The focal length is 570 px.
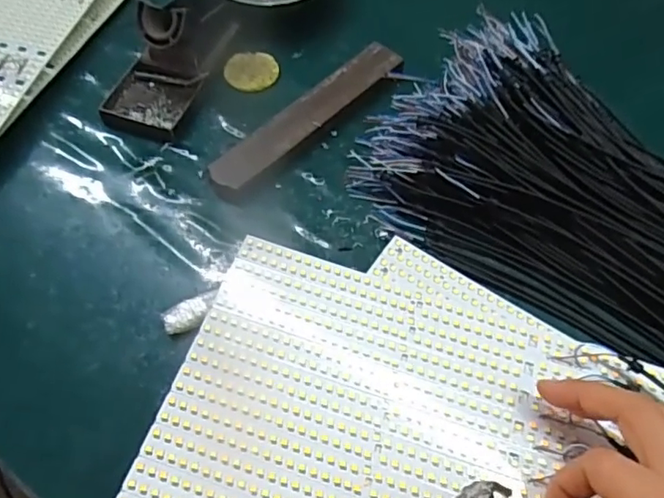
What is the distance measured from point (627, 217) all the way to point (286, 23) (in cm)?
34.2

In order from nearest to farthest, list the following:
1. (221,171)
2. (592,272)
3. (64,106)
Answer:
(592,272) < (221,171) < (64,106)

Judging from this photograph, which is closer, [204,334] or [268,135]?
[204,334]

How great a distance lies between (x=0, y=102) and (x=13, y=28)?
0.093m

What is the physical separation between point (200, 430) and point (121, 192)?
0.705ft

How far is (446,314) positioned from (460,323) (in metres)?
0.010

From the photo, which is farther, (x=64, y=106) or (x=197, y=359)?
(x=64, y=106)

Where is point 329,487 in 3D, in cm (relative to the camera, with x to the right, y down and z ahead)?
(-0.1, 12.4, 29.4)

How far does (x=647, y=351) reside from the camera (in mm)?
380

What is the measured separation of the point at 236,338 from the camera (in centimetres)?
33.1

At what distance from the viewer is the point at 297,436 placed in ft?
1.000

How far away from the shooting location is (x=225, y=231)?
0.422 m

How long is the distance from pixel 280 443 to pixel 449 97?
0.268 metres

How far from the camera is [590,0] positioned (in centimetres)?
85.2

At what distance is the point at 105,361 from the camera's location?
0.365m

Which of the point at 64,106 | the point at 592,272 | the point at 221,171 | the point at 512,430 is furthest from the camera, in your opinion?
the point at 64,106

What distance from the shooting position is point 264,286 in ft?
1.144

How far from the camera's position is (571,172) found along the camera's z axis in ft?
1.298

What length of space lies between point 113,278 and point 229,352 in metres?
0.124

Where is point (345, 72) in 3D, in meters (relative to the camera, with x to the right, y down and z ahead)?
(0.011, -0.152, 0.489)

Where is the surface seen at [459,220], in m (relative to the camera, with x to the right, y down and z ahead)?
(0.095, -0.022, 0.423)

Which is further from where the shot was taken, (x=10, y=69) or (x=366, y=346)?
(x=10, y=69)

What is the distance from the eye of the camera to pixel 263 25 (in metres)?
0.526
